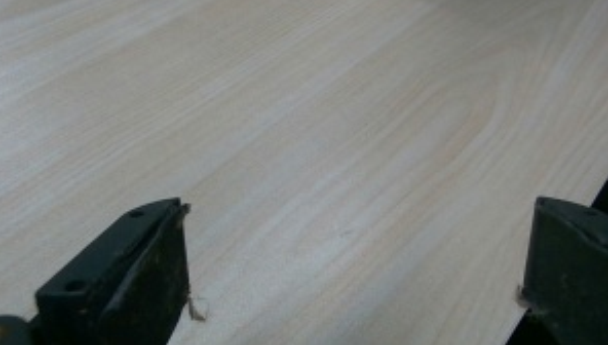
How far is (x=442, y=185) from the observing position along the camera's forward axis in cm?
15.6

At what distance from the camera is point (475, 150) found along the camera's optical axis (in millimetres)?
167

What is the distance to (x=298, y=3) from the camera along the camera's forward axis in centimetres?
22.3

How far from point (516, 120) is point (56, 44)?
0.194m

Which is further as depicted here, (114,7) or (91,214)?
(114,7)

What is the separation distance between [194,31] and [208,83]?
3.6 cm

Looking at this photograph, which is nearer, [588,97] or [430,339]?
[430,339]

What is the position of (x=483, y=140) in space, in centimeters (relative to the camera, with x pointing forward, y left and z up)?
(17.1, -7.0, 1.2)

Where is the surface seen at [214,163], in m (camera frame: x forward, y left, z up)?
(0.155, 0.031, 0.003)

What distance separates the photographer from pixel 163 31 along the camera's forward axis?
7.92 inches

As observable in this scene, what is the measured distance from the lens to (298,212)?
145mm

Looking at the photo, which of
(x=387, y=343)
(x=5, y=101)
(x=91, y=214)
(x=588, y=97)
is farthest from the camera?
(x=588, y=97)

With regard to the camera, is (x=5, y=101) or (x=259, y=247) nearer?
(x=259, y=247)

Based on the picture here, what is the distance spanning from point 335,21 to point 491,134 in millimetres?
92

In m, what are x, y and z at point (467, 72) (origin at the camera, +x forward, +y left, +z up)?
(0.197, -0.073, 0.044)

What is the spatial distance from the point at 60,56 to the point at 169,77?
0.047 meters

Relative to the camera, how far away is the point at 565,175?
6.38 inches

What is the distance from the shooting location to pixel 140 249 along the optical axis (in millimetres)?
72

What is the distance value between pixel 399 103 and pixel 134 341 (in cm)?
14.0

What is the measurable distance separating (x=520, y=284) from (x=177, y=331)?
10.2cm

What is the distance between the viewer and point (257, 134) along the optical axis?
6.52 inches

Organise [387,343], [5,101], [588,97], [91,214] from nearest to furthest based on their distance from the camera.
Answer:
[387,343]
[91,214]
[5,101]
[588,97]

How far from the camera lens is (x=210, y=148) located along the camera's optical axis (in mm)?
159
